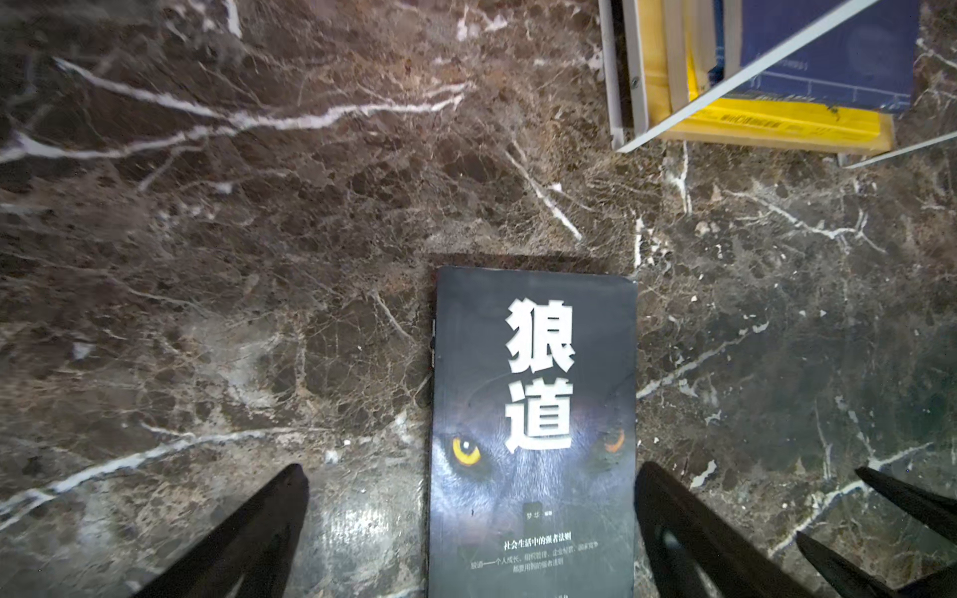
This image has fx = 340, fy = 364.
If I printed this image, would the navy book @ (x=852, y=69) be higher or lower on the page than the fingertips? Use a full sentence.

The navy book @ (x=852, y=69) is higher in the image.

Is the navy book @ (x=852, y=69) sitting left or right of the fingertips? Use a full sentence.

Aligning the TCP with the navy book @ (x=852, y=69) requires a shift to the right.

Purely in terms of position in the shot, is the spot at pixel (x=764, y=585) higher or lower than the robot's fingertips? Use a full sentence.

In the shot, the spot at pixel (x=764, y=585) appears lower than the robot's fingertips.

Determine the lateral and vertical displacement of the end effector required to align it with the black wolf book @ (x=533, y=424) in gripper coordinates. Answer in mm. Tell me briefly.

Shift 45 mm to the right and 88 mm down.

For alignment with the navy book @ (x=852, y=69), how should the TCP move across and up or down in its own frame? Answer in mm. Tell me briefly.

You'd move 285 mm to the right and 112 mm up.

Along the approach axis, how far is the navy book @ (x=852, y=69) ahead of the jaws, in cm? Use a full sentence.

The approach depth from the fingertips to the navy book @ (x=852, y=69) is about 22.2 cm.

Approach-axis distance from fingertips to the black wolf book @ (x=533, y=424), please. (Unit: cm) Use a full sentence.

The black wolf book @ (x=533, y=424) lies ahead of the gripper tips, along the gripper axis, by 10.0 cm.

